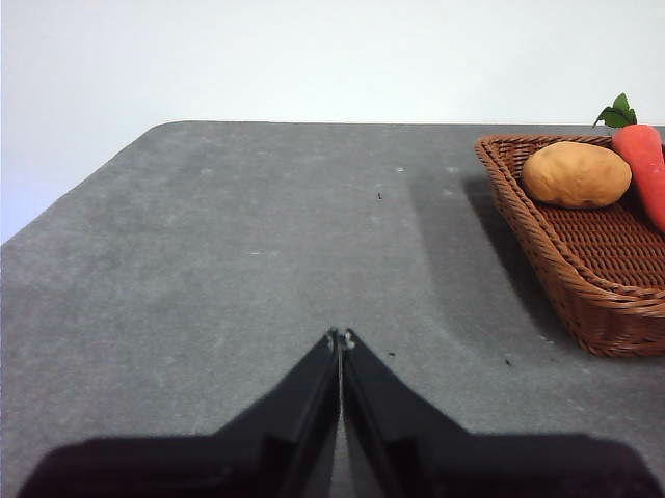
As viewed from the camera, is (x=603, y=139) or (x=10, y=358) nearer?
(x=10, y=358)

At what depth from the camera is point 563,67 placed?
0.692 metres

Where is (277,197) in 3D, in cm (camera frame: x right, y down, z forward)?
(-6.6, -5.5, 49.4)

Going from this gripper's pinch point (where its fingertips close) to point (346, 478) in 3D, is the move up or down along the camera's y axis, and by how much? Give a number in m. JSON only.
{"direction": "down", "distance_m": 0.084}

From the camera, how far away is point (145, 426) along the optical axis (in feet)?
0.827

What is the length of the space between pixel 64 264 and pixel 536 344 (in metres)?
0.362

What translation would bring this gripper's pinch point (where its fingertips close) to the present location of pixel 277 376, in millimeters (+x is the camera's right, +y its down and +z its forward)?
(-37, 49, 151)

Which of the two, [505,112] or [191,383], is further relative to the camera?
[505,112]

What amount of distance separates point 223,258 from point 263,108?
0.396 meters

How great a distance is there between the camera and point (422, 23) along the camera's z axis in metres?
0.661

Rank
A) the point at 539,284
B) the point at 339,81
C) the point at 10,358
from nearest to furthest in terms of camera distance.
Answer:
1. the point at 10,358
2. the point at 539,284
3. the point at 339,81

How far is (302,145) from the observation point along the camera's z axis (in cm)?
64.4

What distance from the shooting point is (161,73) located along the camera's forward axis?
27.41 inches

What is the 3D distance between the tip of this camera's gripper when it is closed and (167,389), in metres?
0.181

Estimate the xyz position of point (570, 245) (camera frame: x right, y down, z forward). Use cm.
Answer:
(19.3, -0.4, 39.6)

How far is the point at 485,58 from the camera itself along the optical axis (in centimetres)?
68.5

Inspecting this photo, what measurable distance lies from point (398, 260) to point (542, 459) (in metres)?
0.340

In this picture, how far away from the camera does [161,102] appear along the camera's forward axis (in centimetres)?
71.6

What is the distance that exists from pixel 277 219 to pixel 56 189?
53.2cm

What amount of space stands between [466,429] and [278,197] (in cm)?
31.3

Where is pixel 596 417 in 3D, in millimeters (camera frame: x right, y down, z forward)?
(141, 92, 261)

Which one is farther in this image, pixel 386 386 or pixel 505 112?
pixel 505 112

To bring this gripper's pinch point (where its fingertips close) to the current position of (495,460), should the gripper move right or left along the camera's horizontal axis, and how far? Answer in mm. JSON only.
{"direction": "right", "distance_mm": 17}

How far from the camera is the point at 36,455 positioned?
237mm

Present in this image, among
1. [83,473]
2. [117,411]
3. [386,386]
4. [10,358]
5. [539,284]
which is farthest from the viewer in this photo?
[539,284]

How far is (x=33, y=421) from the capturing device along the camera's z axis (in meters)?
0.254

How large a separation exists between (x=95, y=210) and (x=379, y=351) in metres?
0.328
